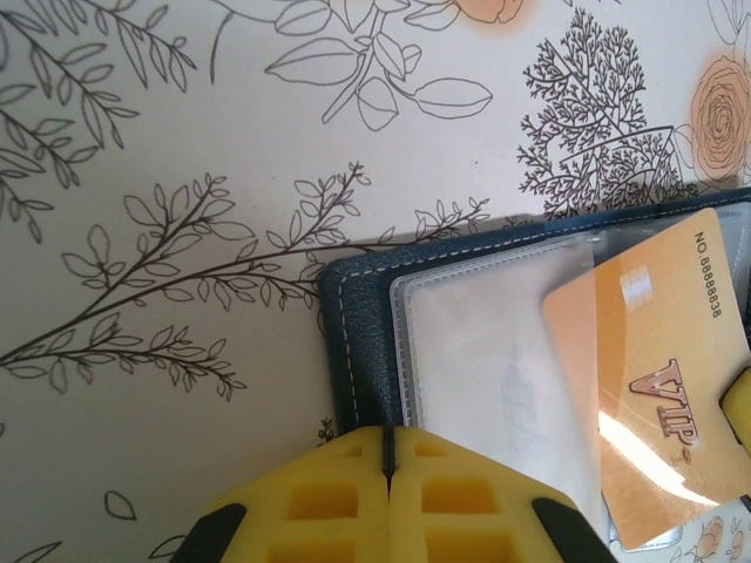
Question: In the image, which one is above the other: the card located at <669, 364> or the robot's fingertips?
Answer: The card located at <669, 364>

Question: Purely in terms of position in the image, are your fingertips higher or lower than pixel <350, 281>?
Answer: Lower

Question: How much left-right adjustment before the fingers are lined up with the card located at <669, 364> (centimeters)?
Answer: Right: 8 cm

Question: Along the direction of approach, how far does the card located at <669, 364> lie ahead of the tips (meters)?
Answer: 0.03 m

